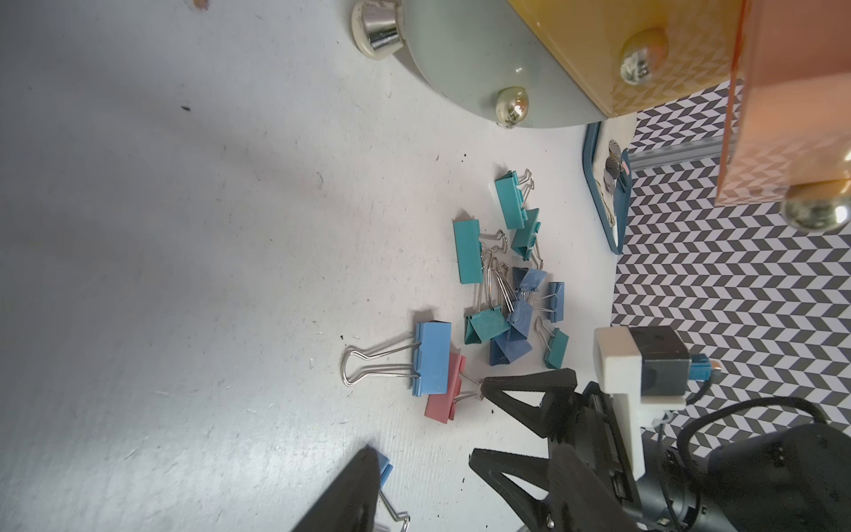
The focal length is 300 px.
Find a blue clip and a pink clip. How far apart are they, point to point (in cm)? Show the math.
Blue clip: at (432, 335), depth: about 22.3 cm
Pink clip: at (441, 401), depth: about 23.9 cm
Offset across the image: about 5.3 cm
Depth offset = 23.9 - 22.3 = 1.6 cm
Straight-line distance = sqrt(offset across the image^2 + depth offset^2) = sqrt(5.3^2 + 1.6^2) = 5.5 cm
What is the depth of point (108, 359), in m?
0.109
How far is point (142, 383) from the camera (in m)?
0.116
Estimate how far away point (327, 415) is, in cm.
17.6
